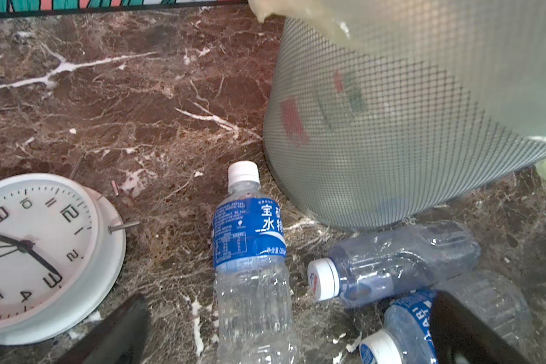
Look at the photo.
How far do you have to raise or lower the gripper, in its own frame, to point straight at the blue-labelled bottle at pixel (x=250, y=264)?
down: 9.4 cm
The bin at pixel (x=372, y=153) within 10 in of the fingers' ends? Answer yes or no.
yes
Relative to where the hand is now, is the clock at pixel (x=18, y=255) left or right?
left
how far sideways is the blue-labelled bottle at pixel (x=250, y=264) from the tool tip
left: 2.6 cm
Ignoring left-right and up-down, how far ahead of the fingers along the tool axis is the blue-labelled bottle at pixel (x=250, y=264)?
~10.2 cm
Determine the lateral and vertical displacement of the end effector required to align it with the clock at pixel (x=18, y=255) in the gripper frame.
left: 19.1 cm; down: 7.3 cm
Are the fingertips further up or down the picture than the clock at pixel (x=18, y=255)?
down
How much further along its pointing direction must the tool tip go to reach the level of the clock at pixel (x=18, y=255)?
~9.2 cm
